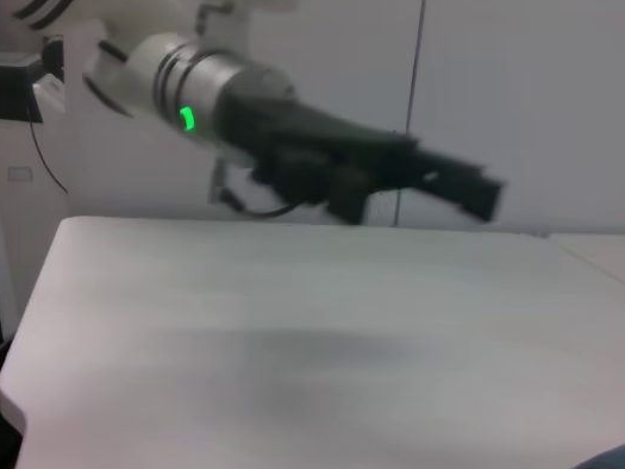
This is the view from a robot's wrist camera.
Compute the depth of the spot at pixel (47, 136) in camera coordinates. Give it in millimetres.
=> Around 1478 mm
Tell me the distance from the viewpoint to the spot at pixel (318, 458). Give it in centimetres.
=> Around 42 cm
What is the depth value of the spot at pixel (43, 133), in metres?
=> Around 1.48 m
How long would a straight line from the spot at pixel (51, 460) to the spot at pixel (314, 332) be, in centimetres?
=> Around 24 cm
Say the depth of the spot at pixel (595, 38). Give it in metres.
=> Around 0.87 m
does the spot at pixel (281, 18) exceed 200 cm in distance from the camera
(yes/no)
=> No
